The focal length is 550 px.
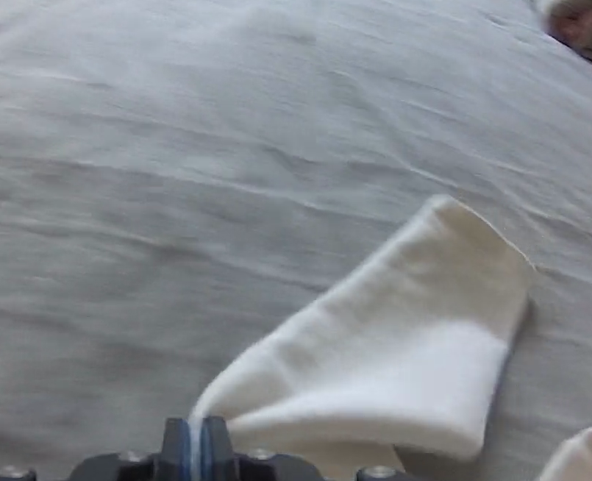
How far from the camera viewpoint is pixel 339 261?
0.955ft

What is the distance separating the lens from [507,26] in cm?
79.4

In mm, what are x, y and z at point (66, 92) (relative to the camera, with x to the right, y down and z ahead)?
(-169, -117, 382)

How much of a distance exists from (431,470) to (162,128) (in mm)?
273

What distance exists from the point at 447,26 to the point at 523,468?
0.637m

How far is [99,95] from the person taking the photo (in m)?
0.385

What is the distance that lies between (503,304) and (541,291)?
5.8 cm

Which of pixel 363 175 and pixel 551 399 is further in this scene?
pixel 363 175

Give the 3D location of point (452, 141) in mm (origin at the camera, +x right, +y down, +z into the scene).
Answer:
(128, -80, 428)

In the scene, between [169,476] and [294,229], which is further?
[294,229]

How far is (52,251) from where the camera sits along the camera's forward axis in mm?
256

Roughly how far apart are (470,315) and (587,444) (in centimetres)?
9.1

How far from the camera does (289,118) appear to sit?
403 millimetres

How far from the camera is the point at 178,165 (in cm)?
33.1

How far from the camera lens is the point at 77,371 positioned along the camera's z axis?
20.7 centimetres

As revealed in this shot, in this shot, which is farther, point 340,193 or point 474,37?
point 474,37

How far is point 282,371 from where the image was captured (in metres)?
0.192
